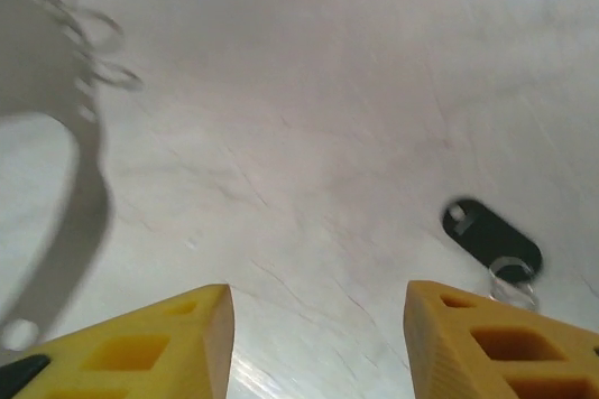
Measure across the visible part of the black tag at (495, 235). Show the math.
Real span ≈ 2.1 cm
Opposite edges: (477, 259), (505, 222)
Span in pixels = sqrt((505 - 477)^2 + (259 - 222)^2) = 46 px
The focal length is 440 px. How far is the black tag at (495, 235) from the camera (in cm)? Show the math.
Distance from the camera = focal length * real span / span in pixels = 440 * 2.1 / 46 = 20.1 cm
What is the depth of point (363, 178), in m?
0.24
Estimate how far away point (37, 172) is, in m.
0.35
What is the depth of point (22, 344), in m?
0.30
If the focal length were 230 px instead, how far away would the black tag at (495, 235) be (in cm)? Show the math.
Distance from the camera = focal length * real span / span in pixels = 230 * 2.1 / 46 = 10.5 cm
